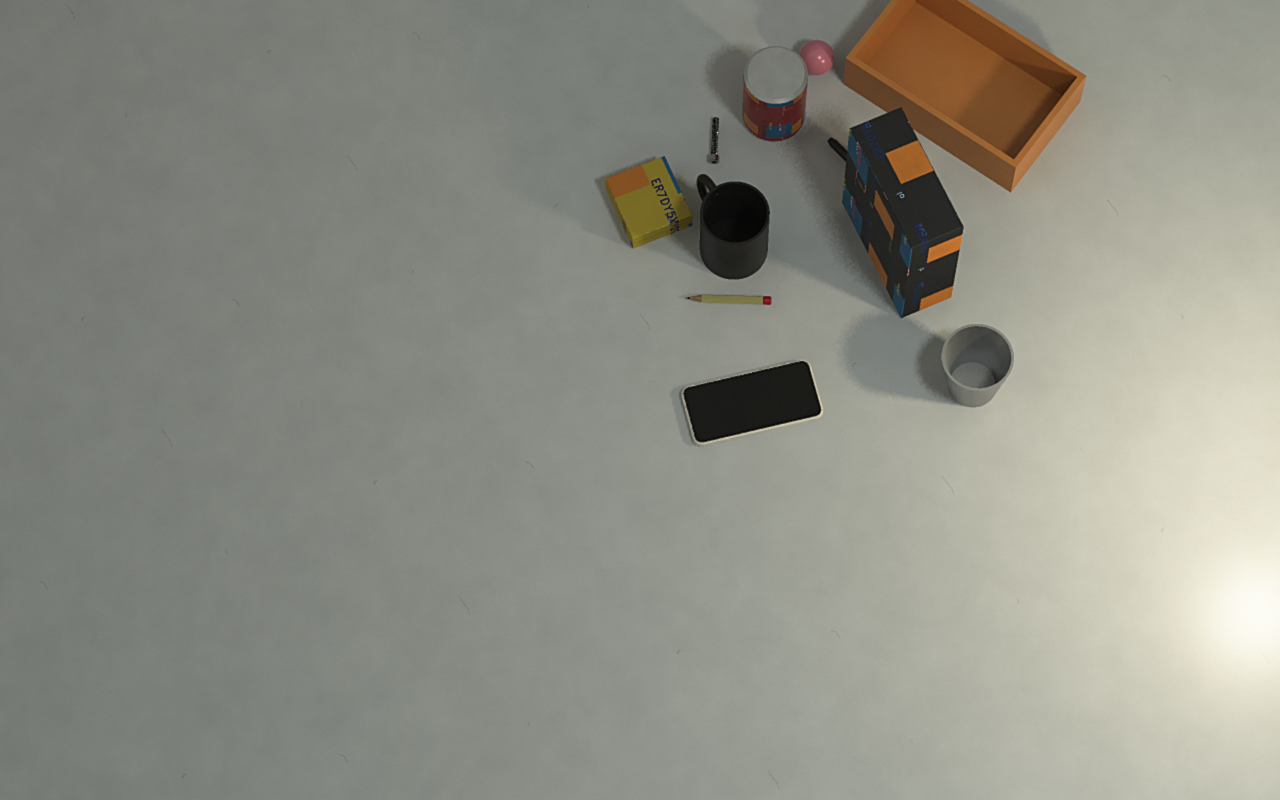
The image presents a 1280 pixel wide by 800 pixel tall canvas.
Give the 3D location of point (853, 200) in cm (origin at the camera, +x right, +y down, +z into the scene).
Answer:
(24.5, -22.9, 419.7)

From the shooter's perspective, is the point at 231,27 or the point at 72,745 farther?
the point at 231,27

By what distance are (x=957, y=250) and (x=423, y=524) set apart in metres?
0.675

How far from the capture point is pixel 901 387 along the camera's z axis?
4175 mm

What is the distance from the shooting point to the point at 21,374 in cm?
419.2

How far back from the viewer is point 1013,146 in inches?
168.50

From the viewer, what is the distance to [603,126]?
4.298m

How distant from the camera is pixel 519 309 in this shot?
13.828ft

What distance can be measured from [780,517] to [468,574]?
35.7 centimetres

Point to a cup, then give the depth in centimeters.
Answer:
[976, 363], 418.0 centimeters

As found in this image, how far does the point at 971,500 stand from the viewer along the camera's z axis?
4.124 metres

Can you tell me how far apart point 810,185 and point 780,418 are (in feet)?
0.976

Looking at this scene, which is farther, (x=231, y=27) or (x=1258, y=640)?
(x=231, y=27)

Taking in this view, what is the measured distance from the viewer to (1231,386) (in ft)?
13.684

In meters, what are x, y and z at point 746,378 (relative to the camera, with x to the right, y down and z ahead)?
(0.122, -0.025, 4.172)

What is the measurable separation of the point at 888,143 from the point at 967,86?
282mm

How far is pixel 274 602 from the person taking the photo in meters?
4.089

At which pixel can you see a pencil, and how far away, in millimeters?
(732, 299), 4206 millimeters
